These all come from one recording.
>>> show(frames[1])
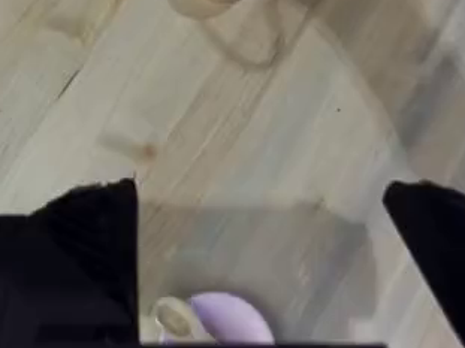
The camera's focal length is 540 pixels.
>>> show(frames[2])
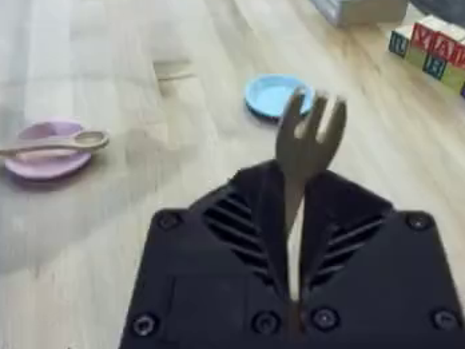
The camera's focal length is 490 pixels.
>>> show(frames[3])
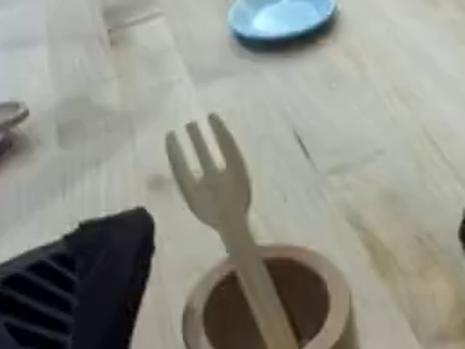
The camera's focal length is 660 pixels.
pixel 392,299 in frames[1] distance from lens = 41 centimeters
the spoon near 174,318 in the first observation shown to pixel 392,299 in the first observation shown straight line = 15 centimeters
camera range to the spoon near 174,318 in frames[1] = 37 centimeters
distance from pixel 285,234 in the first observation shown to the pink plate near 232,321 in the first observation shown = 7 centimeters
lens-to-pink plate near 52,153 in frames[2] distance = 48 centimeters
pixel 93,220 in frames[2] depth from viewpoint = 42 centimeters
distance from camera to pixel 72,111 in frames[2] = 53 centimeters
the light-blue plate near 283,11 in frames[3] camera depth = 49 centimeters
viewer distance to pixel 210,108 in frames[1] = 42 centimeters
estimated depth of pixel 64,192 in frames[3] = 39 centimeters
